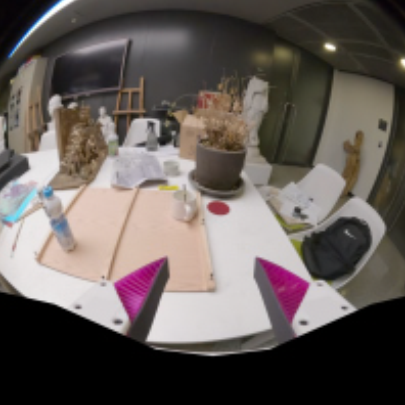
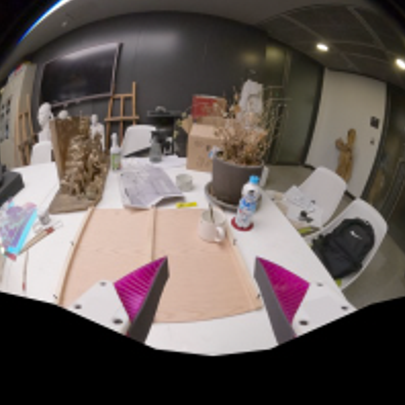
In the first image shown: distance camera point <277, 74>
It's 2.35 m away.
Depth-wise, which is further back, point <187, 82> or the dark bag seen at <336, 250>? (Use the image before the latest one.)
Point <187, 82>, it's more distant.
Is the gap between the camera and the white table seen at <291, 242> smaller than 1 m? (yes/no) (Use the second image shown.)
yes
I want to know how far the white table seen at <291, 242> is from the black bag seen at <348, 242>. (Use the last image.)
Best guess: 0.54 m.
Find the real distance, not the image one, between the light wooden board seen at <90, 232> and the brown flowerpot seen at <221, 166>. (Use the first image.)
About 0.56 m.
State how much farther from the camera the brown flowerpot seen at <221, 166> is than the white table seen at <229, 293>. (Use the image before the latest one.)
It's 0.30 m deeper.
